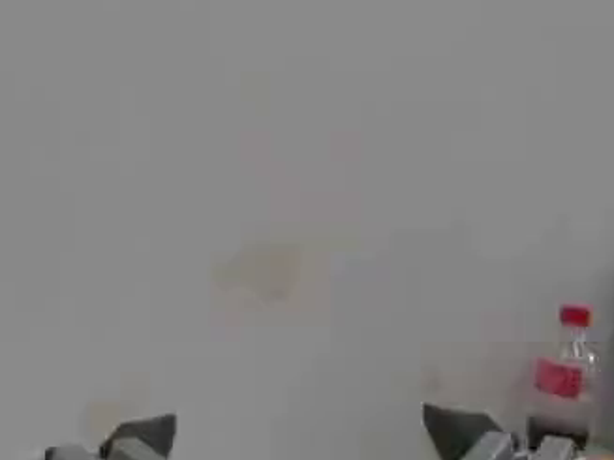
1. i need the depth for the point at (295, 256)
About 663 mm from the camera.
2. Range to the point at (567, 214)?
712 mm, roughly.
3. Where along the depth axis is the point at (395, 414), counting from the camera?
Maybe 686 mm.
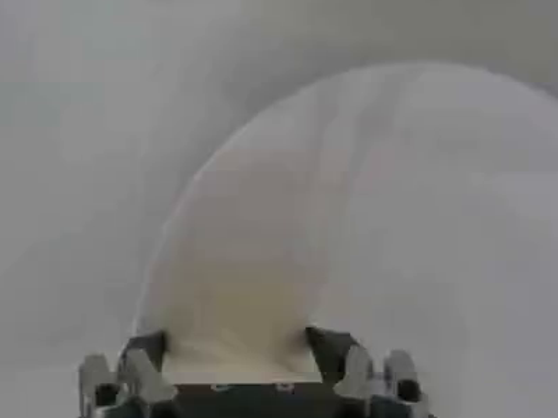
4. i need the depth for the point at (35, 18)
About 237 mm from the camera.
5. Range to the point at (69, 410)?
228 mm, roughly.
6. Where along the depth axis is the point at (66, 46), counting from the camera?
Maybe 240 mm.
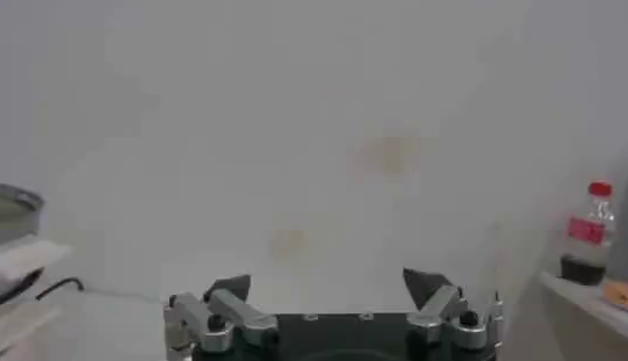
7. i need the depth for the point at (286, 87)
About 630 mm from the camera.
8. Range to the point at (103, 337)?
546 mm, roughly.
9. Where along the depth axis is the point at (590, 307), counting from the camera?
Maybe 522 mm.
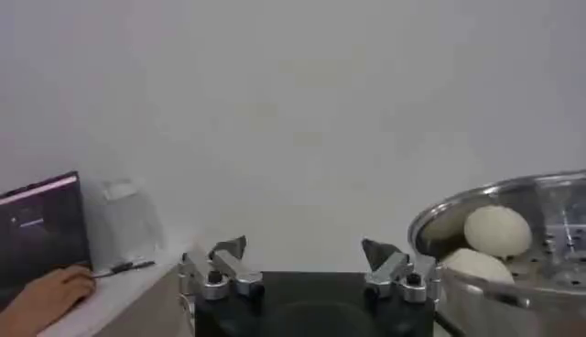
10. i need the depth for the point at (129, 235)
About 755 mm from the camera.
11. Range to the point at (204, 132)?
711 mm, roughly.
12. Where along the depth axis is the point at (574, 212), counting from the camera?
Maybe 389 mm.
